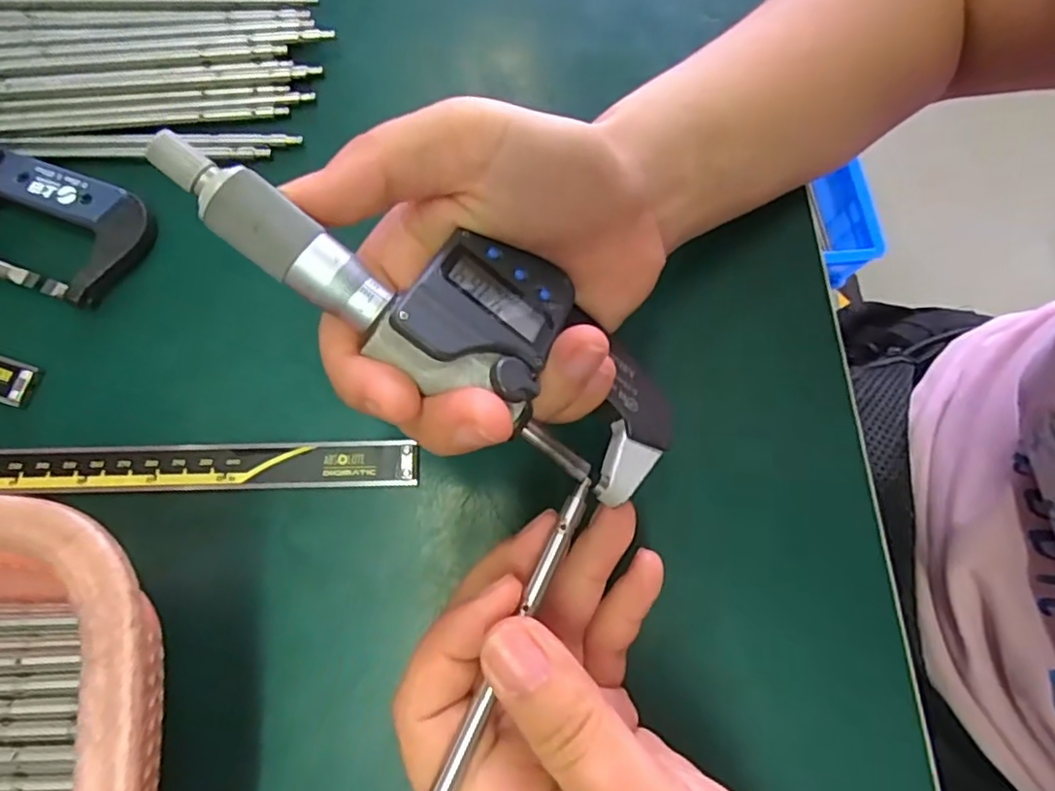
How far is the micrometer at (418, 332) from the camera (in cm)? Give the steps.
Endpoints: (162, 129), (667, 441)
Actual size ≈ 15.9 cm
Apparent size = √((667 − 162)² + (441 − 129)²) = 594 px
Focal length ≈ 620 px
Distance from the camera = focal length × actual size ÷ apparent size = 620 × 15.9 ÷ 594 = 16.6 cm
